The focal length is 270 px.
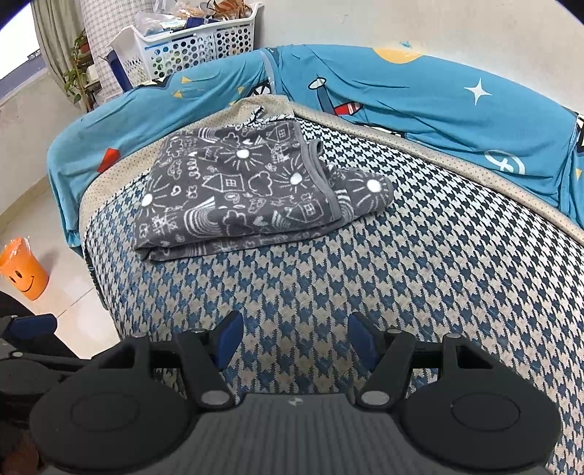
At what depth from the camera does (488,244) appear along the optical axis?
27.3 centimetres

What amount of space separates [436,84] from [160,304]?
1.793 ft

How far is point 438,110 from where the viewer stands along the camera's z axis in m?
0.385

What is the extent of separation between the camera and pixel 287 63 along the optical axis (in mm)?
567

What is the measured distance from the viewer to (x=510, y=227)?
284mm

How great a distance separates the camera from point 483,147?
1.137 ft

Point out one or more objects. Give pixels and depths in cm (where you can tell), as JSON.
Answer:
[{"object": "basket", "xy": [204, 48], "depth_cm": 55.0}, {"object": "orange cup", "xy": [23, 269]}, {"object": "grey cloth", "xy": [252, 194], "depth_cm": 30.2}, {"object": "blue sheet", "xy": [420, 106], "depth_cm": 40.6}, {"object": "houndstooth cover", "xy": [420, 278], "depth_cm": 26.5}]

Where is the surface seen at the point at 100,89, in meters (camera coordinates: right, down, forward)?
(-1.142, -0.954, 1.070)

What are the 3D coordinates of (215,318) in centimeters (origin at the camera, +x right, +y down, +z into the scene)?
(-7.9, 6.6, 25.9)

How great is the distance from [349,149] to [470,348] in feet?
1.440

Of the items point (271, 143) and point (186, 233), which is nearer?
point (186, 233)

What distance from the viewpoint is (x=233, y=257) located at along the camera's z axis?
31.3 cm

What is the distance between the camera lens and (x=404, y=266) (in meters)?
0.279

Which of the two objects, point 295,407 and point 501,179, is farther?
point 501,179

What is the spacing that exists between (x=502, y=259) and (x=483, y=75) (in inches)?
12.71

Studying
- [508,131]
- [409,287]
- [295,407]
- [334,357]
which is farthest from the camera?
[508,131]

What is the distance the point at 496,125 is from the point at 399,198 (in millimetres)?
231

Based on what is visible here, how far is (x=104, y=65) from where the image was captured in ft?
2.641
